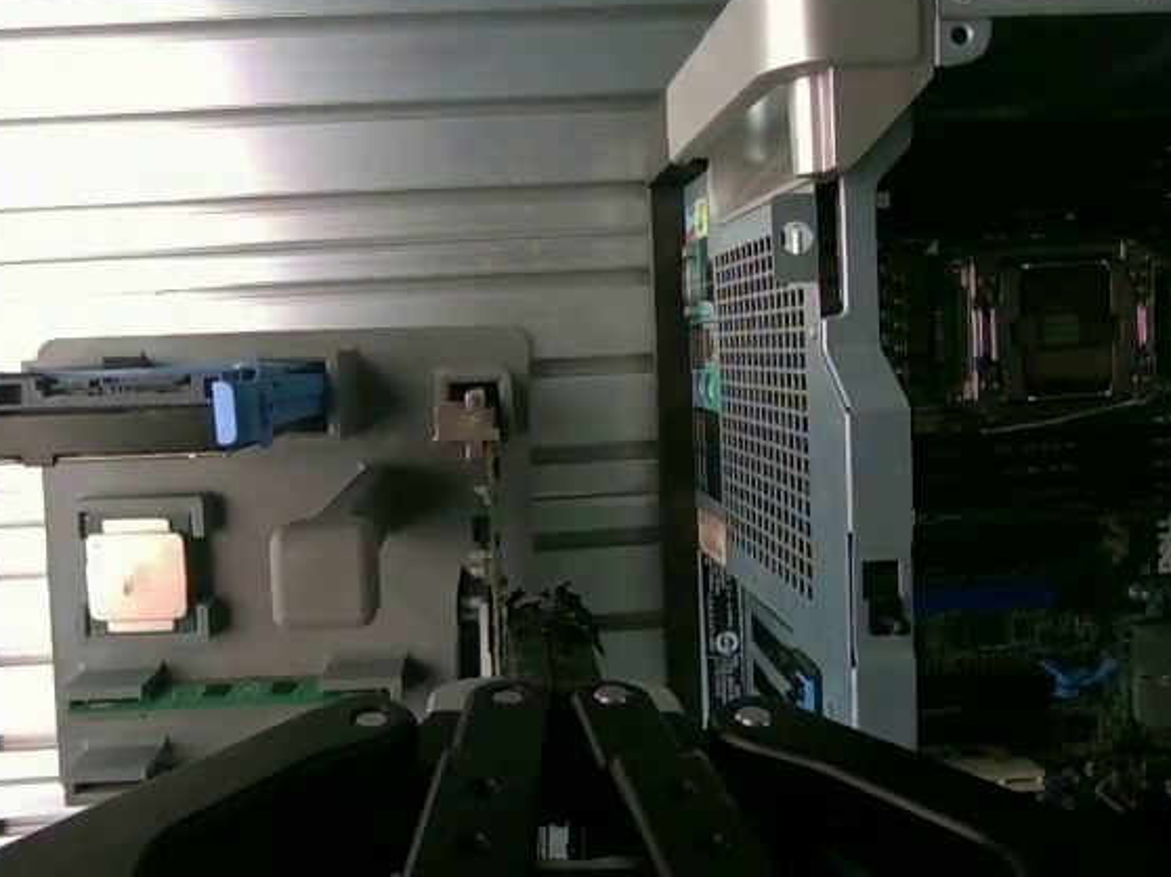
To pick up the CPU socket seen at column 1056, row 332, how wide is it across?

0.088 meters

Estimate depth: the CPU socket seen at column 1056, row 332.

0.362 meters

